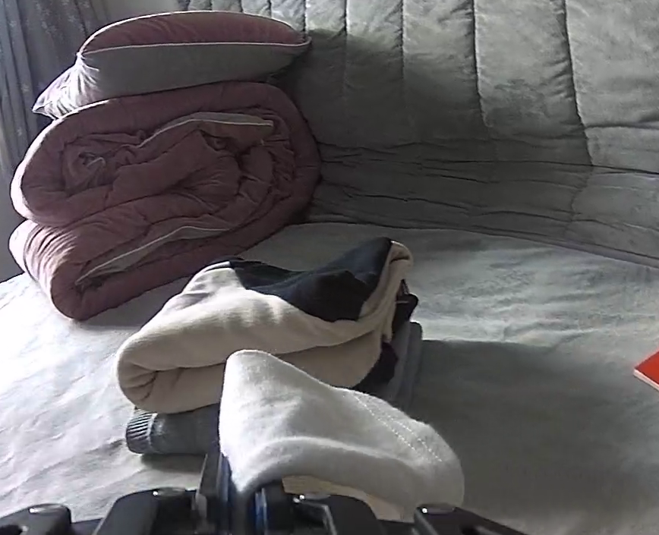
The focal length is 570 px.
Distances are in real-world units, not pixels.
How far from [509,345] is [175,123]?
638 millimetres

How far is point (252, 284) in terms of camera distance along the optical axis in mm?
428

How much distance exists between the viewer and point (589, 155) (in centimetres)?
54.9

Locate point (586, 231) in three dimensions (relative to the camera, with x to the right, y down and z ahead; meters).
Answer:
(0.254, -0.040, 0.516)

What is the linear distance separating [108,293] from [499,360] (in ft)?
1.916

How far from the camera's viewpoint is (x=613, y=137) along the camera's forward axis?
20.09 inches

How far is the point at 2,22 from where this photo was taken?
1835 millimetres

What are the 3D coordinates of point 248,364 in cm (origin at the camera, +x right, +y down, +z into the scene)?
(-2.5, 3.1, 17.6)

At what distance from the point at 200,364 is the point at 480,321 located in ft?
0.765

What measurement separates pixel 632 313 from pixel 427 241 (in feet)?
0.925

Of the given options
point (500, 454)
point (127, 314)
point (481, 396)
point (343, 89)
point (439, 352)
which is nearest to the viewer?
point (500, 454)

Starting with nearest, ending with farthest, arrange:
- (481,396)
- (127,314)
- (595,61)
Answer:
(481,396), (595,61), (127,314)

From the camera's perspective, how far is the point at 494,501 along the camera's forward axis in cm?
26.6

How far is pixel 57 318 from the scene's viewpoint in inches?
30.96

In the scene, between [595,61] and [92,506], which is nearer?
[92,506]

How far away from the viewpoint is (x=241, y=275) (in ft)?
1.470

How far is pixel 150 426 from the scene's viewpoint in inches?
14.41

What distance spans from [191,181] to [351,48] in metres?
0.328

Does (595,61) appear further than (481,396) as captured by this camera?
Yes

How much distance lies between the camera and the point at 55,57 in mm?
2030

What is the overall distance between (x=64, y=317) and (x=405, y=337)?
589mm

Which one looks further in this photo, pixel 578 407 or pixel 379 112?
pixel 379 112

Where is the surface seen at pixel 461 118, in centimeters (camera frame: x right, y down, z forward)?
(16.6, -18.5, 67.4)
